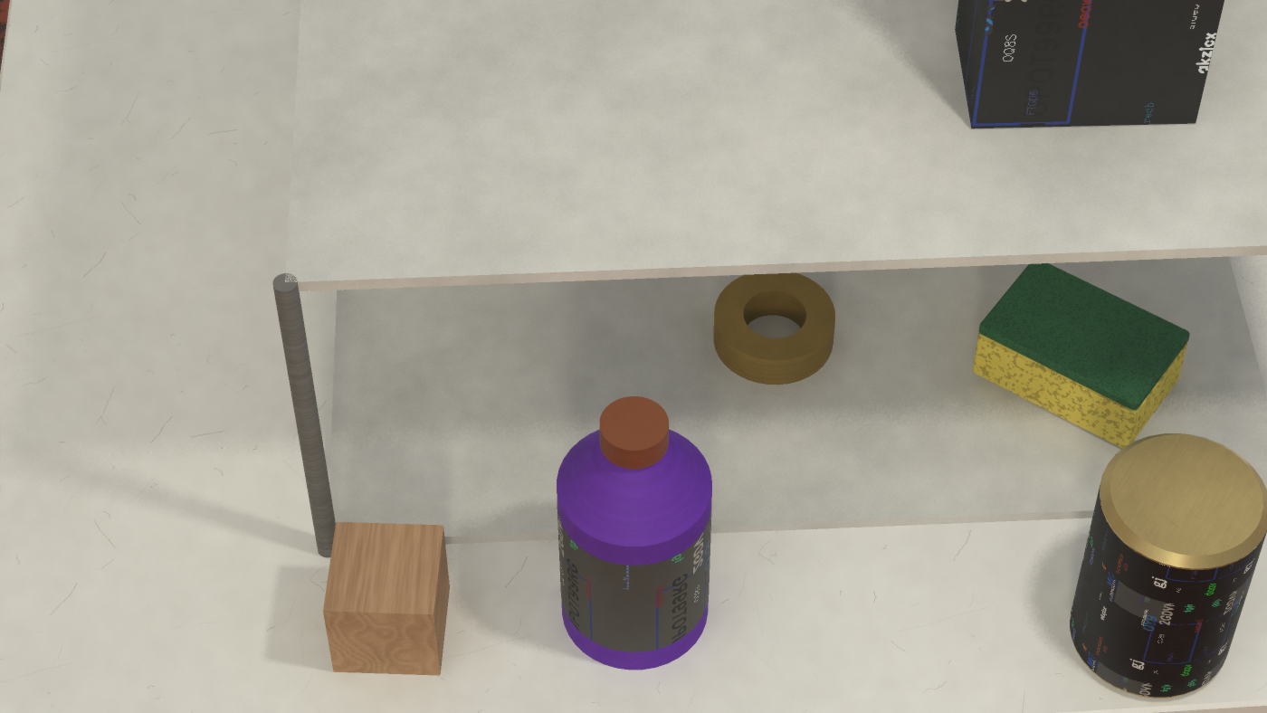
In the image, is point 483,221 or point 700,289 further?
point 700,289

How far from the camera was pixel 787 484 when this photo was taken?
1.227 meters

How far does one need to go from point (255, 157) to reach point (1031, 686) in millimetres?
521

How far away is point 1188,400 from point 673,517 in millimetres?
314

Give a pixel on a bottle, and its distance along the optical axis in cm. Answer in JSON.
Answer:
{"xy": [634, 538], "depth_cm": 109.0}

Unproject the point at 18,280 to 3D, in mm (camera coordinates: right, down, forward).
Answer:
(-324, -40, 1323)

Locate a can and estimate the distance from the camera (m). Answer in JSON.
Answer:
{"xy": [1167, 564], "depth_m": 1.073}

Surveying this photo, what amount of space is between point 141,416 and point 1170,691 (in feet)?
1.710

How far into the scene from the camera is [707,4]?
1.176m

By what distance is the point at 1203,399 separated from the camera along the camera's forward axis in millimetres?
1261

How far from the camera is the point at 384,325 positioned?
4.248ft

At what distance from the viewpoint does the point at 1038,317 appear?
1.248 meters

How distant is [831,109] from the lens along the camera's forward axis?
113.1 cm

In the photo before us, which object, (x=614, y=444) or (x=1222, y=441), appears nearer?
(x=614, y=444)

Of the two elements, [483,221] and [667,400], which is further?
[667,400]

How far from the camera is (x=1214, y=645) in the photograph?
1.127 metres

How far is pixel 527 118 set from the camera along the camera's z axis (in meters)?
1.127

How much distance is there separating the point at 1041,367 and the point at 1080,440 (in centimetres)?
4.2

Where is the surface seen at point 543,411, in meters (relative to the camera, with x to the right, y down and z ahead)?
(-0.045, 0.027, 1.258)
